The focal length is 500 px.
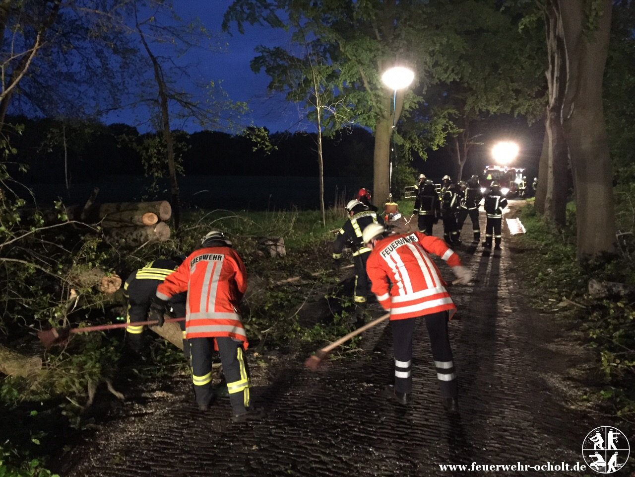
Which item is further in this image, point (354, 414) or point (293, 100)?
point (293, 100)

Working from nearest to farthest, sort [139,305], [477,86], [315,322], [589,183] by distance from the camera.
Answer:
1. [139,305]
2. [315,322]
3. [589,183]
4. [477,86]

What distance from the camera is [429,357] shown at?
5543 mm

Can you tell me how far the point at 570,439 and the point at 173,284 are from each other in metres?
3.56

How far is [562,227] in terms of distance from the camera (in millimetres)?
14688

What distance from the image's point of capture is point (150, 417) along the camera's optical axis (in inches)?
171

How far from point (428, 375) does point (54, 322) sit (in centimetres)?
402

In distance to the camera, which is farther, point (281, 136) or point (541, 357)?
point (281, 136)

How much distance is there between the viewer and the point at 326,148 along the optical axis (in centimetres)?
7688

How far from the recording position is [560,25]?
9.35 m

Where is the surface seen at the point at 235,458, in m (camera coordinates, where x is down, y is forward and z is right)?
(1.63, 3.68, -0.61)

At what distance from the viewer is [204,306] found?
13.6 ft

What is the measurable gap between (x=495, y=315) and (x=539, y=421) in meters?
3.12

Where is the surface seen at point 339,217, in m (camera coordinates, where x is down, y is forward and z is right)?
(-0.71, 16.59, 0.74)

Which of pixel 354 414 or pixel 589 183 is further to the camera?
pixel 589 183

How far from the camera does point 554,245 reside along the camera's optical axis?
11969 mm

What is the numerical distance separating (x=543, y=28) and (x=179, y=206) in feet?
35.8

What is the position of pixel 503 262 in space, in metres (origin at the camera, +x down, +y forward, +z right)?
(0.53, 11.08, 4.17)

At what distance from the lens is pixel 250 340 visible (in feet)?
20.6

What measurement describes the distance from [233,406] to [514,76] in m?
18.7

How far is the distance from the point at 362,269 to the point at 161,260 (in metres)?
3.09

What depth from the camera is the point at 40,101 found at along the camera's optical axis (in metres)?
9.39

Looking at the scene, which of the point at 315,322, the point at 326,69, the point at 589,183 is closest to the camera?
the point at 315,322
